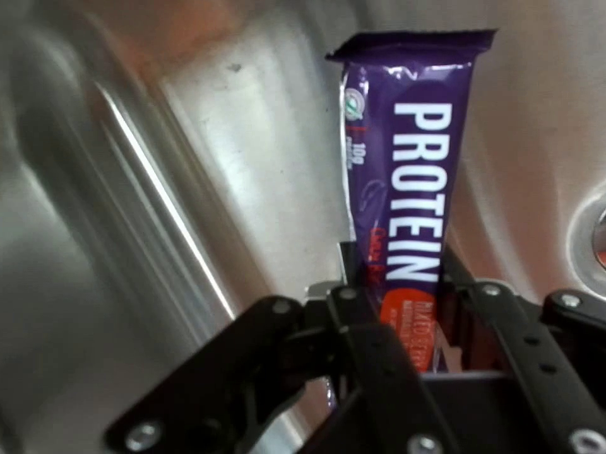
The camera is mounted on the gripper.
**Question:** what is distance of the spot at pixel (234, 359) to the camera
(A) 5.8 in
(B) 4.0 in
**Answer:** B

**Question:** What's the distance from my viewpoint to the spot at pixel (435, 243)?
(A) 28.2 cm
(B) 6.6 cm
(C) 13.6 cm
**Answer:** C

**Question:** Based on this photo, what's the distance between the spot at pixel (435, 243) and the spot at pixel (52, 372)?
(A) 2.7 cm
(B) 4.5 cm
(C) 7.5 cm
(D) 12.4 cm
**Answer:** D

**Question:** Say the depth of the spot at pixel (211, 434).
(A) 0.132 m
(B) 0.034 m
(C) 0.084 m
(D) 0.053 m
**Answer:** C

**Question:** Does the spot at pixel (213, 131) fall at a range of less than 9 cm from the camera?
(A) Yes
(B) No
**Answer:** B

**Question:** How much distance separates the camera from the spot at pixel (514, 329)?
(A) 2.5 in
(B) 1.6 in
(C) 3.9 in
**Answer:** C

